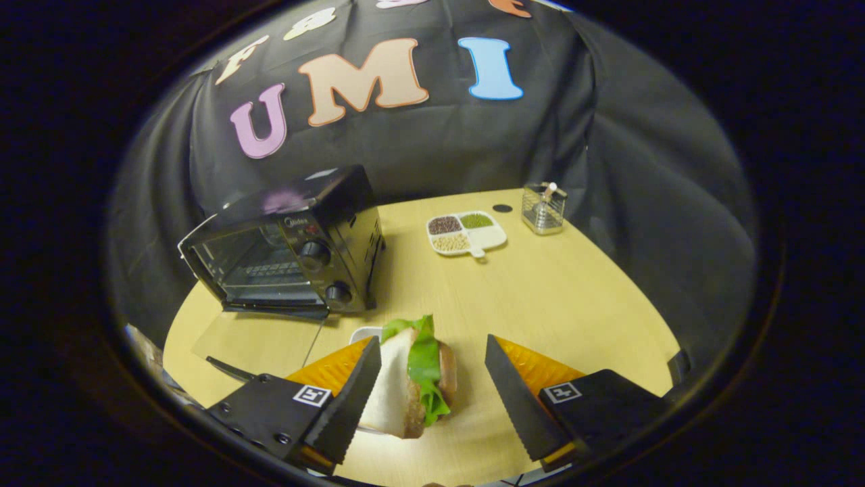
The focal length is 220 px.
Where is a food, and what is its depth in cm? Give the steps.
Position in the image: (455, 242)
Edges: (434, 246), (467, 240)
Size in the image = sqrt((467 - 434)^2 + (246 - 240)^2) = 34 px
Physical size ≈ 6.4 cm
Depth = focal length * physical size / size in the image = 220 * 6.4 / 34 = 41.4 cm
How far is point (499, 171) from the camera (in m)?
0.64
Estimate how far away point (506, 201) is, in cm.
56.5
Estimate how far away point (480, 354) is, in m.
0.24
